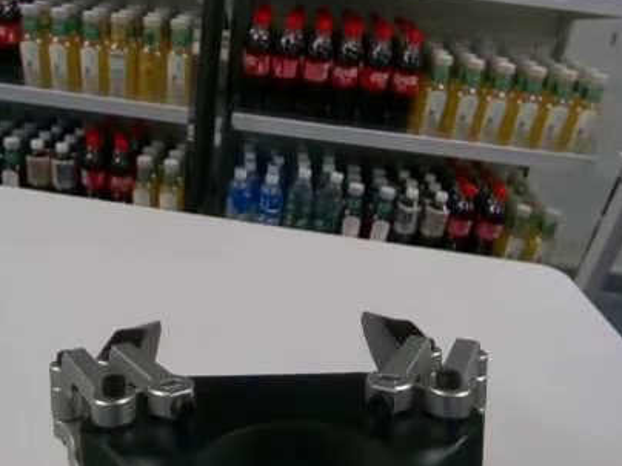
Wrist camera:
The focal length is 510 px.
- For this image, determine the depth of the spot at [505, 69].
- About 1.21 m
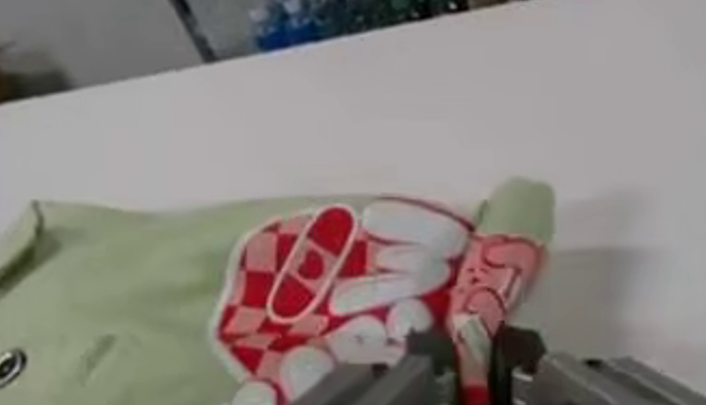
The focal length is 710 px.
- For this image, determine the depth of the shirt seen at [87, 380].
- About 0.29 m
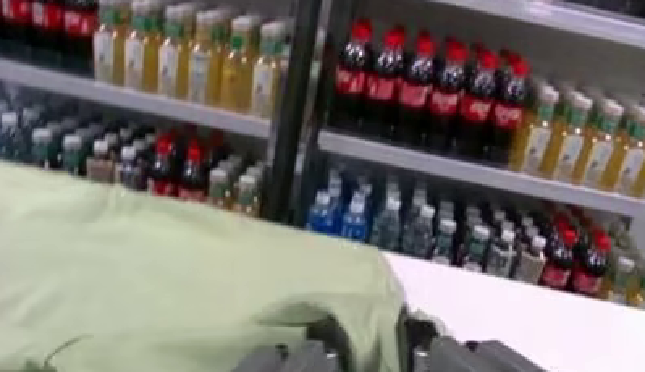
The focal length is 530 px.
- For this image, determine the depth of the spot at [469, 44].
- About 1.39 m
